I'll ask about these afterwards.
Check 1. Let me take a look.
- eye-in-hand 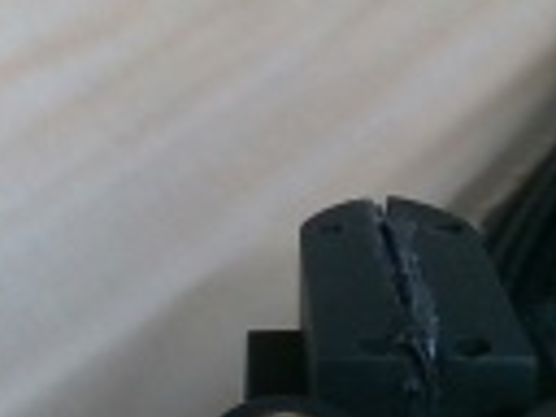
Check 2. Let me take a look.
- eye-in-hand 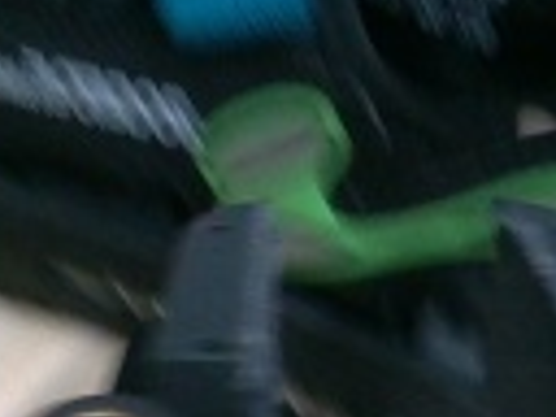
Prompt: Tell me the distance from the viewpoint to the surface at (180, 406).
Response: 73 millimetres.

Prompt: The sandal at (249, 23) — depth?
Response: 141 millimetres.

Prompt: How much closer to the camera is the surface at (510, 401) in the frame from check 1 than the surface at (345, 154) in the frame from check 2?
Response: 63 millimetres.

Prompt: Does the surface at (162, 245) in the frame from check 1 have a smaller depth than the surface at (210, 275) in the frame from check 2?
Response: No.

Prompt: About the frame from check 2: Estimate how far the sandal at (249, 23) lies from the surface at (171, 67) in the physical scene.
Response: 15 millimetres.

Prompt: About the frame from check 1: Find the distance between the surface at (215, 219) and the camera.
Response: 149 millimetres.

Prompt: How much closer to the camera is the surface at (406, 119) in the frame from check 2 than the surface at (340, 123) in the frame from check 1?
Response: 23 millimetres.

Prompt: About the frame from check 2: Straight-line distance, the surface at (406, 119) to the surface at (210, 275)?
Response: 62 millimetres.

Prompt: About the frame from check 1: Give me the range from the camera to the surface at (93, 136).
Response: 152 millimetres.

